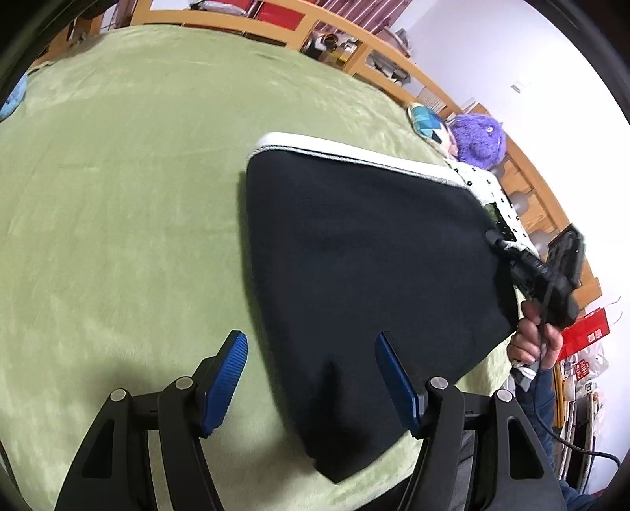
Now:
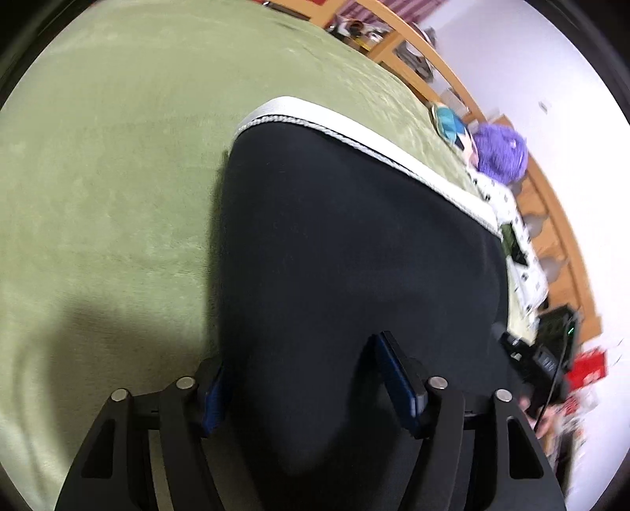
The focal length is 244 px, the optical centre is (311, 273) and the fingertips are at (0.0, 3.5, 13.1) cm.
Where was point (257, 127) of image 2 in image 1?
[259, 155]
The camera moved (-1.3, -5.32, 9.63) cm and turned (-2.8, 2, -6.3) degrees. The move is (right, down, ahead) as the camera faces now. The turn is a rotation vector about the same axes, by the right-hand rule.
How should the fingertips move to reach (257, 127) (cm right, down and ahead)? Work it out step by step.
Same point in image 1: (259, 155)
Lens distortion: too large to triangulate
Depth ≈ 11.7 cm
Right of the camera ≈ -3.0 cm
Down from the camera ≈ -8.2 cm
Offset = (right, down, depth) - fingertips = (-3.0, -8.2, 11.7) - (0.0, 3.5, 13.1) = (-3.0, -11.7, -1.4) cm
Between the fingers? no
